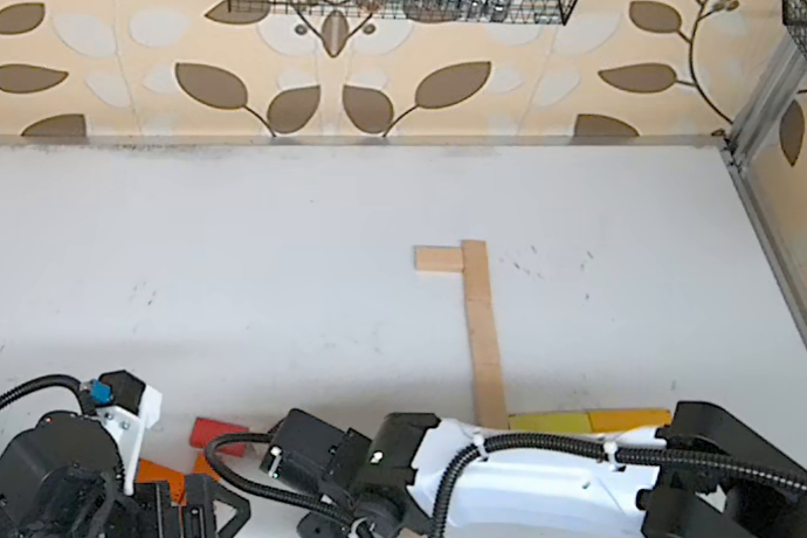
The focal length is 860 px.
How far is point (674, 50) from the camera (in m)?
1.141
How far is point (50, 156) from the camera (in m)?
1.223
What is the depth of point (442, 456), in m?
0.606
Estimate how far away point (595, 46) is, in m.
1.136
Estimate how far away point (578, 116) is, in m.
1.235
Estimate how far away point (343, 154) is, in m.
1.221
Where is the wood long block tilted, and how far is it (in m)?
(477, 290), 1.063 m
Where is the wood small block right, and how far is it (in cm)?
(429, 260), 109.2 cm
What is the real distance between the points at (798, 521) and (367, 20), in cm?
78.1
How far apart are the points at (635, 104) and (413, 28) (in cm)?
35.0
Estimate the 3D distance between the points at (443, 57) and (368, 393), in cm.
47.2
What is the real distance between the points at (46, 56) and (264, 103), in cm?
30.3
